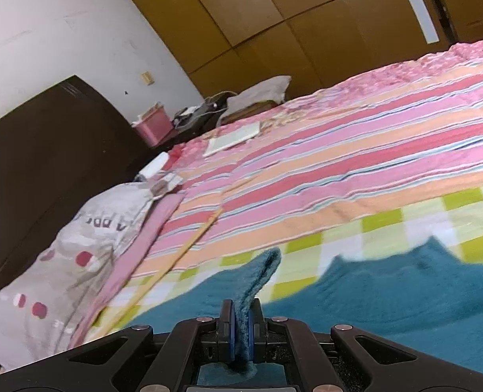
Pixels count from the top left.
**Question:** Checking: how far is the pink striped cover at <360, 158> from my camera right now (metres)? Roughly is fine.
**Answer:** 0.49 meters

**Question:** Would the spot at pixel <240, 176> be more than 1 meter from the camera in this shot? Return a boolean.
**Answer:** False

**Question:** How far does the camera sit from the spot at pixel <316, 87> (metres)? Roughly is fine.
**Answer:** 1.95 meters

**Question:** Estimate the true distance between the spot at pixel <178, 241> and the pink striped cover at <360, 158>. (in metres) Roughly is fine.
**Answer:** 0.42 meters

